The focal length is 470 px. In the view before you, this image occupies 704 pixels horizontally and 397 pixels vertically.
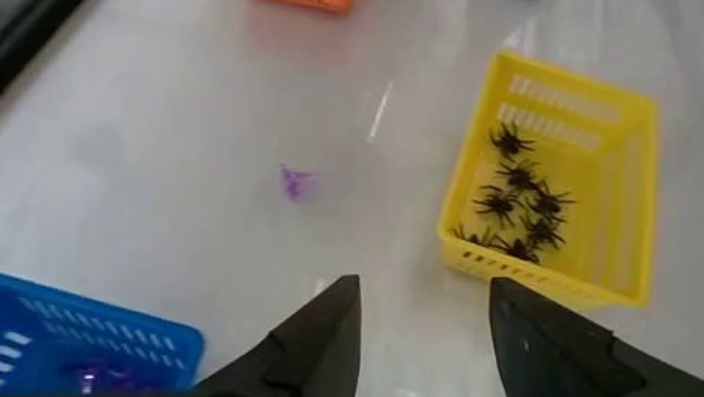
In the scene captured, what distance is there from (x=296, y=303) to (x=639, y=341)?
0.209 meters

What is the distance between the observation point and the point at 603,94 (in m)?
0.298

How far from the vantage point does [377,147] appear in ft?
1.091

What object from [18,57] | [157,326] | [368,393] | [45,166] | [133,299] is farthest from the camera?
[18,57]

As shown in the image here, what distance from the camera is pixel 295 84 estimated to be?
35.9cm

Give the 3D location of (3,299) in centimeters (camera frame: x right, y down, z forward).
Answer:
(-15.9, 4.6, 22.1)

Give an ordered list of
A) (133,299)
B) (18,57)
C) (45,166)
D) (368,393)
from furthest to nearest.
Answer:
(18,57) → (45,166) → (133,299) → (368,393)

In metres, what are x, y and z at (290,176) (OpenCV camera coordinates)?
(-0.040, -0.014, 0.313)

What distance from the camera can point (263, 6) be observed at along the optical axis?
15.80 inches

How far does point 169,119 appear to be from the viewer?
33.6cm

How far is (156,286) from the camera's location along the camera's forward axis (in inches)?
10.83

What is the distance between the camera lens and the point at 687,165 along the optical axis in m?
0.339

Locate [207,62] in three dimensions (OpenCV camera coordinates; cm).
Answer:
(-10.9, -10.3, 36.6)

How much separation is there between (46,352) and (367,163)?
0.697 ft

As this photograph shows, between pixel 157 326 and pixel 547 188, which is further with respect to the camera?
pixel 547 188

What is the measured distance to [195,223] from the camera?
29.7 cm

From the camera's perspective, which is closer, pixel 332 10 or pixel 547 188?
pixel 547 188

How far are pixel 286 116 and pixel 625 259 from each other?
239mm

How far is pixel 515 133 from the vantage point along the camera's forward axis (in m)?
0.338

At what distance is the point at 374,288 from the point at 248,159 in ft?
0.403

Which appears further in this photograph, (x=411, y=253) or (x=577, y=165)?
(x=577, y=165)

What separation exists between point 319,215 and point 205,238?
0.232 feet

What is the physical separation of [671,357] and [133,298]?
1.047 ft
